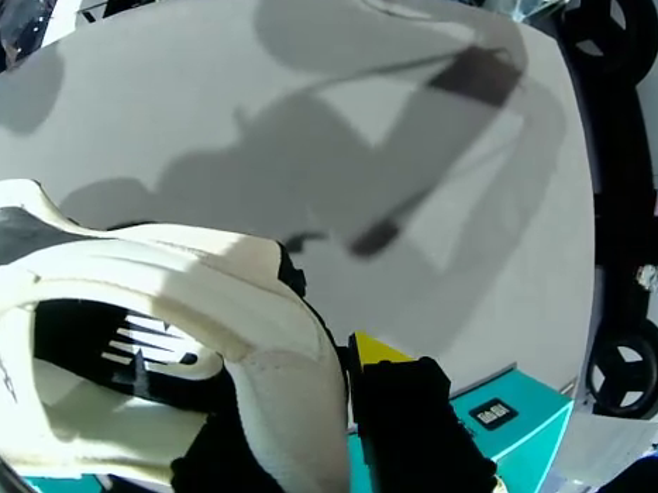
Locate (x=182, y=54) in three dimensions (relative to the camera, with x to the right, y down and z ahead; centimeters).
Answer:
(-17.9, -22.3, 26.9)

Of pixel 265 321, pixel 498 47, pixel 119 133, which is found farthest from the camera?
pixel 498 47

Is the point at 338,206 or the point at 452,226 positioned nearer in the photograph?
the point at 338,206

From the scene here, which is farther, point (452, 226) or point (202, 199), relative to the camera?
point (452, 226)

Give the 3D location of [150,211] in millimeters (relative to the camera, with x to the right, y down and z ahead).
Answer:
(-196, -34, 283)

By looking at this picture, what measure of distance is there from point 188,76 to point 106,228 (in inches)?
7.81

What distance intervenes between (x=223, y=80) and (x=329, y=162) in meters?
0.156

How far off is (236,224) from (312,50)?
22.3 cm

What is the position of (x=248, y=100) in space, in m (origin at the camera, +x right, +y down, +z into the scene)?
(-0.091, -0.159, 0.293)

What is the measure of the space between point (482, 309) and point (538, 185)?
221 mm

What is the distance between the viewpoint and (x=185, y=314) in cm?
7.0

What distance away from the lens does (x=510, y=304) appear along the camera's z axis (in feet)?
1.283

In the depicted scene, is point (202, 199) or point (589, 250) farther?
point (589, 250)

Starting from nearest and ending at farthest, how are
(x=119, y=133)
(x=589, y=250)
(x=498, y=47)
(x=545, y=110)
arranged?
(x=119, y=133), (x=498, y=47), (x=545, y=110), (x=589, y=250)

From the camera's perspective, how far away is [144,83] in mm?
264

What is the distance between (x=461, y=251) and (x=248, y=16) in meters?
0.409

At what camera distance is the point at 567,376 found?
0.463 meters

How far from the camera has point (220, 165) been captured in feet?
0.967

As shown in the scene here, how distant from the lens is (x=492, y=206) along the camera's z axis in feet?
1.204

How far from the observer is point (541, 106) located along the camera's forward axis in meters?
0.379

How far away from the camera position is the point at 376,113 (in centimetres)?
32.3

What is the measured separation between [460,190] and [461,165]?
0.112 ft

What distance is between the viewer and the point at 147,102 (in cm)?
26.8
